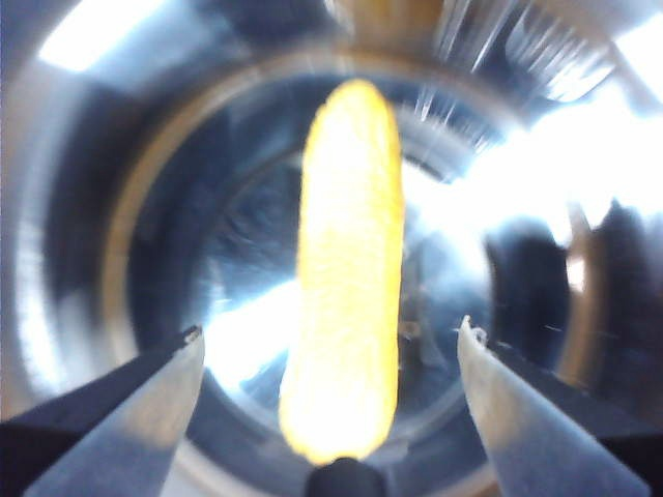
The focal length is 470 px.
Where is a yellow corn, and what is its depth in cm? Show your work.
Position in the image: (347, 269)
Opposite edges: (332, 458), (368, 83)
Apparent size = √((368 - 332)² + (458 - 83)²) = 377 px
Real size ≈ 13.8 cm
Distance = focal length × real size / apparent size = 470 × 13.8 / 377 = 17.2 cm
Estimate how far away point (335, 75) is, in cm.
21.2
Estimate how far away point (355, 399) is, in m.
0.163
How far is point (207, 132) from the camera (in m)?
0.206
